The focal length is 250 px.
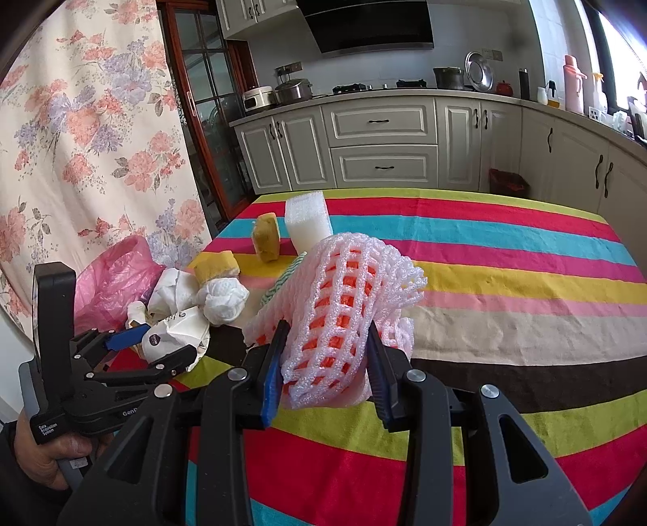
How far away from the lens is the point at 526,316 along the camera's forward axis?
0.625 ft

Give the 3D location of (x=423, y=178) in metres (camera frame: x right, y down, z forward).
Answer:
(0.673, -0.604, 1.535)

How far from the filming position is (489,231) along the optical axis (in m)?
0.303

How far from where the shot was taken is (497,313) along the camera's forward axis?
0.205m

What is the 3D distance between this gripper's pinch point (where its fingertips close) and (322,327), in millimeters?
32

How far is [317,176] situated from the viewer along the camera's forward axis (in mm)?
1809

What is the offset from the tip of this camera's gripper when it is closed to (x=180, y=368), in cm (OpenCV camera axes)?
(-12.4, 5.0, 4.4)

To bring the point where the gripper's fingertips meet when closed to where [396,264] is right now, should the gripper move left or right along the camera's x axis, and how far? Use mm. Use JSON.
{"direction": "right", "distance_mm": 36}

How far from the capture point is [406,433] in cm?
14.9

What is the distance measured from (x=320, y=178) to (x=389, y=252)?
1.817m

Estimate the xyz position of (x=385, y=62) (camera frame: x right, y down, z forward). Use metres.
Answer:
(0.486, -1.629, 1.448)

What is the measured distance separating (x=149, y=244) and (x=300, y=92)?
1.693 metres

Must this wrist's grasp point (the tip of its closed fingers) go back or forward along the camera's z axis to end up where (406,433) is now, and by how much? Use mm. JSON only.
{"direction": "forward", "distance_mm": 19}

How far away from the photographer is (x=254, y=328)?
0.139 m

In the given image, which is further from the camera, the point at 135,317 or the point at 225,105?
the point at 225,105

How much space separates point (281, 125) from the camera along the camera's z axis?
1602 mm

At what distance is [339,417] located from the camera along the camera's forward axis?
0.559ft

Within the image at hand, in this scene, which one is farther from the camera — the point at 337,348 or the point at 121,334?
the point at 121,334

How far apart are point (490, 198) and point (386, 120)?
128.3cm

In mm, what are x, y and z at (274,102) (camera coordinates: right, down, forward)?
(-417, -1375, 1721)

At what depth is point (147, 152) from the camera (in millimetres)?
494

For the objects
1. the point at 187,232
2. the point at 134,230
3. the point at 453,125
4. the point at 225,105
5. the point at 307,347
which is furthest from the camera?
the point at 225,105

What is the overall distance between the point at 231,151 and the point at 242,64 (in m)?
0.940

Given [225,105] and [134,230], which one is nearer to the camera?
[134,230]

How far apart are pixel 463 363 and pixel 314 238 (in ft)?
0.722

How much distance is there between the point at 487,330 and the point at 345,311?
177 mm

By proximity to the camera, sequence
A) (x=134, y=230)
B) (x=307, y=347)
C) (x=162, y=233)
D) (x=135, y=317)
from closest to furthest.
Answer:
(x=307, y=347) → (x=135, y=317) → (x=134, y=230) → (x=162, y=233)
